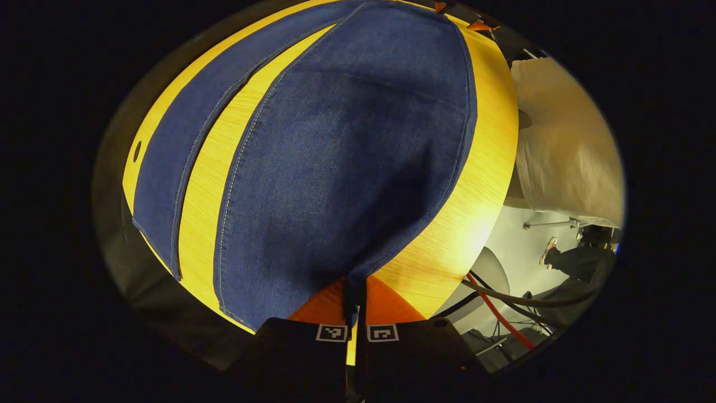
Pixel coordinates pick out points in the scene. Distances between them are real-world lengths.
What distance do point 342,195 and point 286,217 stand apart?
0.050 meters

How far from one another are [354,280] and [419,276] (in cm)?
5.7

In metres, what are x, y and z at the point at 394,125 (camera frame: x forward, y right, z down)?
(0.128, 0.029, -0.072)

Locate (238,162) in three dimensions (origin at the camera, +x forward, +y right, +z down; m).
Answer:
(0.137, -0.112, -0.045)

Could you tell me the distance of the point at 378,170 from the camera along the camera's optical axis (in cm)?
13.2

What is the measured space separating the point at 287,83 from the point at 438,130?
15.3cm

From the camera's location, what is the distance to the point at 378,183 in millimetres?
133

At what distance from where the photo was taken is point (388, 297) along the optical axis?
100 millimetres

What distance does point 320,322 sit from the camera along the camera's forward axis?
0.244 ft

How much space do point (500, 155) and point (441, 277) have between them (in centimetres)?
14.5

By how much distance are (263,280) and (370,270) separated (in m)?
0.104

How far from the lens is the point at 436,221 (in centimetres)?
13.4

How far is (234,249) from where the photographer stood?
0.468 ft

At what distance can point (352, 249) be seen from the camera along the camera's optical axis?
5.38 inches

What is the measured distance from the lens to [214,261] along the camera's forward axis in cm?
14.7

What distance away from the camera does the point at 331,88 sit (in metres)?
0.128

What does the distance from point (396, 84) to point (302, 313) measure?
210 millimetres

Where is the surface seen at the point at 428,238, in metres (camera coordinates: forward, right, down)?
(0.135, 0.057, 0.032)
